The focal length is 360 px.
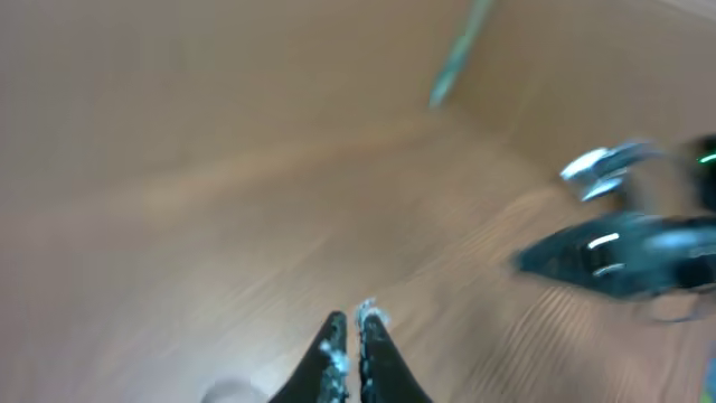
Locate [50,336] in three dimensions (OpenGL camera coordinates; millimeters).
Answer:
(-348, -151, -406)

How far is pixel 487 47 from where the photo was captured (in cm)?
92.5

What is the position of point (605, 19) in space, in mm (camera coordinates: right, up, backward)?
(499, 370, -729)

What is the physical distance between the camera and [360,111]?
85.9 centimetres

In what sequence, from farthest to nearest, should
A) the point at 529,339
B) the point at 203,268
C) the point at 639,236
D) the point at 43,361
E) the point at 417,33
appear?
1. the point at 417,33
2. the point at 529,339
3. the point at 203,268
4. the point at 43,361
5. the point at 639,236

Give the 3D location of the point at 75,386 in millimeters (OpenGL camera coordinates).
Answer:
(-300, -195, -380)

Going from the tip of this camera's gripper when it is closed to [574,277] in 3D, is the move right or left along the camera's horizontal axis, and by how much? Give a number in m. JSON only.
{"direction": "right", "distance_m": 0.171}

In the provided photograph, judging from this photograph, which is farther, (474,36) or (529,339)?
(474,36)

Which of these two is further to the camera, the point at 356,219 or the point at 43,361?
the point at 356,219

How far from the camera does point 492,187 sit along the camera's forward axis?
33.11 inches

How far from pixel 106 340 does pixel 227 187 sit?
29.1cm

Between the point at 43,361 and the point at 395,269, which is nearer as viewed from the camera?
the point at 43,361

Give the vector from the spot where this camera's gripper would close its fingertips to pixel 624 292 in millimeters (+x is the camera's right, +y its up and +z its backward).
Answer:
(198, -34, -173)

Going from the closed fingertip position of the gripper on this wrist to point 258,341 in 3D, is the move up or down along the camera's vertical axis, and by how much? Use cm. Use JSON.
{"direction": "down", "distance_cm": 14.4}

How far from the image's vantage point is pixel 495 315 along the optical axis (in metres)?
0.585

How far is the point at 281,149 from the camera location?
742mm

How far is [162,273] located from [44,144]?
223 mm

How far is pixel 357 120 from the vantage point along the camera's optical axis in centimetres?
87.1

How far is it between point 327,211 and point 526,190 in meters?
0.506

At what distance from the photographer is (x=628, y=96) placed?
74.1 cm

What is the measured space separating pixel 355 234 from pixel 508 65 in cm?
61.0

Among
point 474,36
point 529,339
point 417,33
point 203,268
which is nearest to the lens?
point 203,268

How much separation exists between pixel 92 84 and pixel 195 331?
1.114 feet

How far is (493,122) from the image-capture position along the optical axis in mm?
979

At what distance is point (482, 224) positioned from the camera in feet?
2.420

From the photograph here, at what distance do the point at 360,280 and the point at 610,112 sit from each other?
0.655 meters

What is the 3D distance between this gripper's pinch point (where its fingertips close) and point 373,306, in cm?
46.3
